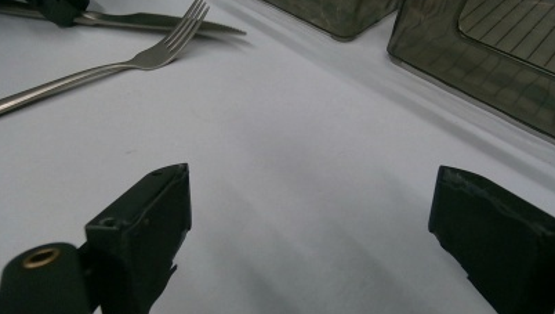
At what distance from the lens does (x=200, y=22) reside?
0.20m

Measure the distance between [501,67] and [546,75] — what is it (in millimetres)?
18

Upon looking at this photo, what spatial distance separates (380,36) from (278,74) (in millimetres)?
83

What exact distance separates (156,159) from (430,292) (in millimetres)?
134

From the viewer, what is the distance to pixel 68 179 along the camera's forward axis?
148 mm

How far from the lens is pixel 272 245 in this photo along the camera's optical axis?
123 millimetres

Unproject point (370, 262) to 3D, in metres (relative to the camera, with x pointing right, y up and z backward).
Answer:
(0.037, -0.041, -0.117)

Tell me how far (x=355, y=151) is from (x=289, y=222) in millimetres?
51

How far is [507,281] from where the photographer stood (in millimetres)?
64

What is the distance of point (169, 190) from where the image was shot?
75mm

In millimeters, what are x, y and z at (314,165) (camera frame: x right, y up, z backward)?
(18, -4, -146)

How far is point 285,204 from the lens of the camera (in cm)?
13.4

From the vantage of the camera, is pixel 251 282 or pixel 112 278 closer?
pixel 112 278

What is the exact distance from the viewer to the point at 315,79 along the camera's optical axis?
0.607ft

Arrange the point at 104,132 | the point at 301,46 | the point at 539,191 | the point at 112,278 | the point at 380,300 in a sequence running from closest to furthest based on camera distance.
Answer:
the point at 112,278 → the point at 380,300 → the point at 539,191 → the point at 104,132 → the point at 301,46

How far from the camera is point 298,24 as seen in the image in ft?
0.73

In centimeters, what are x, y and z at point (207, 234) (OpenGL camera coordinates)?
(-2.9, -3.3, -12.7)

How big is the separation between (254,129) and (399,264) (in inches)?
3.72

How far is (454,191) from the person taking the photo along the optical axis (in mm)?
80

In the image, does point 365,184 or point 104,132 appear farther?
point 104,132

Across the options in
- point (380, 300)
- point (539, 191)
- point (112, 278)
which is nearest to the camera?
point (112, 278)

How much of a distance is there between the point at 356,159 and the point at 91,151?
0.14m

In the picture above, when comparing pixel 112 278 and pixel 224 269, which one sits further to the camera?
pixel 224 269
